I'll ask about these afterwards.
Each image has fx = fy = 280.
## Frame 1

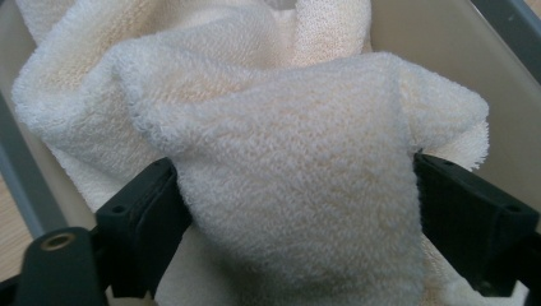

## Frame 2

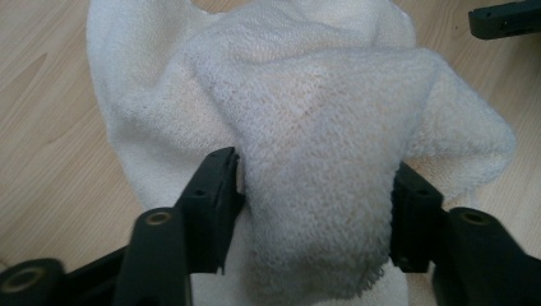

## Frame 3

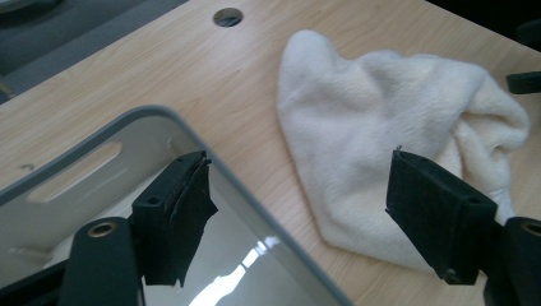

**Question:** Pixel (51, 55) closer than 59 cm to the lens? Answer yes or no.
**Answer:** no

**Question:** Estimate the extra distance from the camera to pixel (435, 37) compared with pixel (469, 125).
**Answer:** That's about 18.3 cm.

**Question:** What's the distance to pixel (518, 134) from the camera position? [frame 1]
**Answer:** Pixel (518, 134) sits about 12.6 cm away.

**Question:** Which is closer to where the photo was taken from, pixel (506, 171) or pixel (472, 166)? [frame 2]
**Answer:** I'd say pixel (472, 166).

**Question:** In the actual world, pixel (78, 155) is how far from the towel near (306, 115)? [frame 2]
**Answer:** I get 20.3 cm.

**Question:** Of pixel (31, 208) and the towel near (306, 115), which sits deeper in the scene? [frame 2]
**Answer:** Looks like pixel (31, 208).

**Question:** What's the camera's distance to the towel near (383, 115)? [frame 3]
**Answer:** Somewhere near 23.5 cm.

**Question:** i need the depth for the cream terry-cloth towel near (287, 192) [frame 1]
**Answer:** Roughly 7.3 cm.

